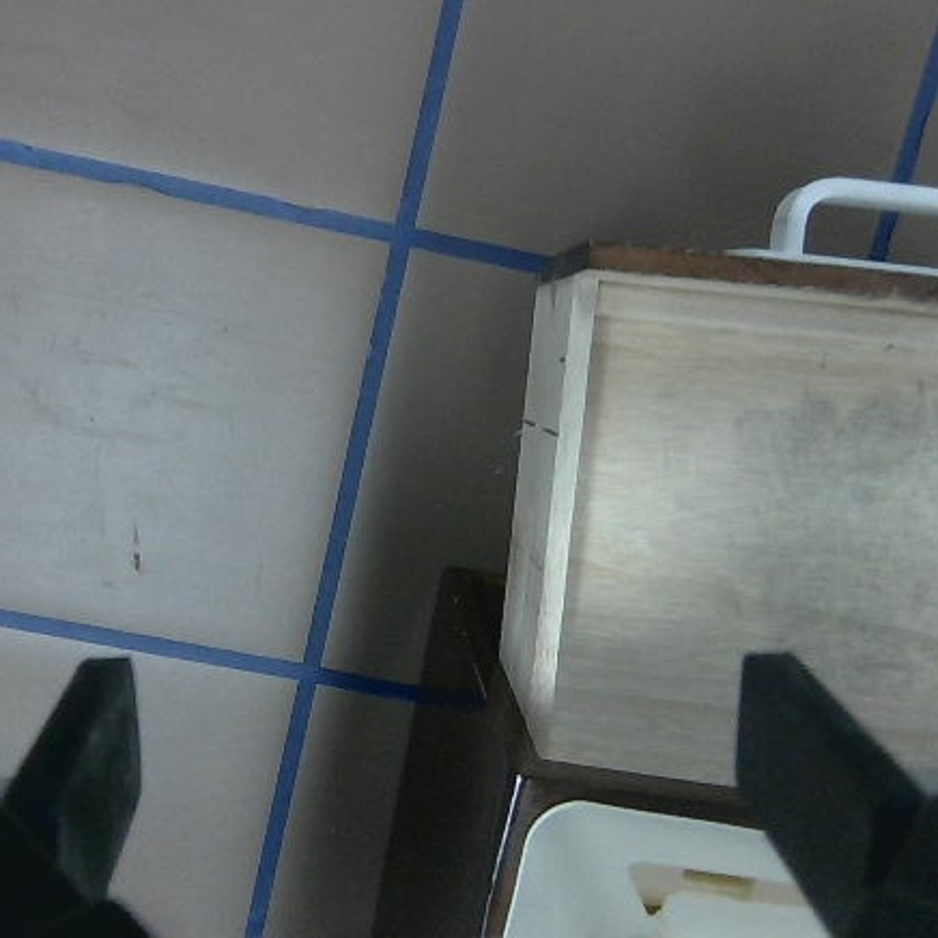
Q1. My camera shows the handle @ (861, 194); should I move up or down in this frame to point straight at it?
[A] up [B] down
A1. A

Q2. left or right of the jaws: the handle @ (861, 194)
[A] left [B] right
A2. B

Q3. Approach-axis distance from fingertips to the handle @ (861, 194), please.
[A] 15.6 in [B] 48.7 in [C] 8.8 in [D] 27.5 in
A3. C

